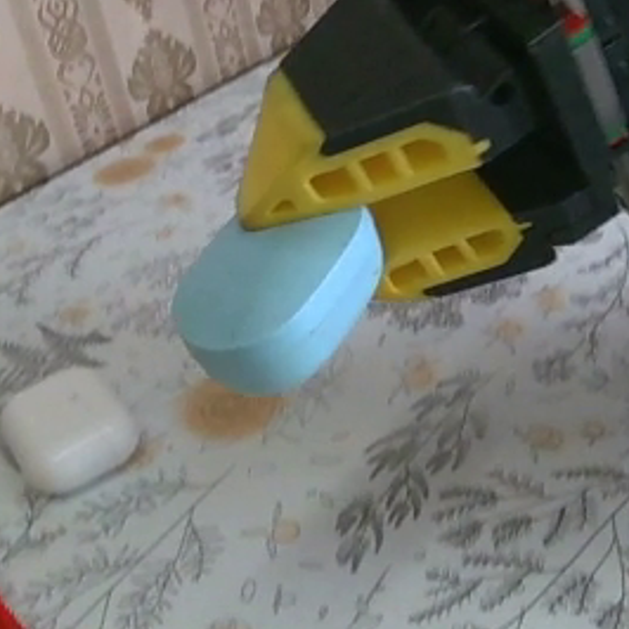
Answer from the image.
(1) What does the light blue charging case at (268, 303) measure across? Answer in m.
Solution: 0.049 metres
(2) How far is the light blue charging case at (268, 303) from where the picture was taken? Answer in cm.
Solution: 21.8 centimetres
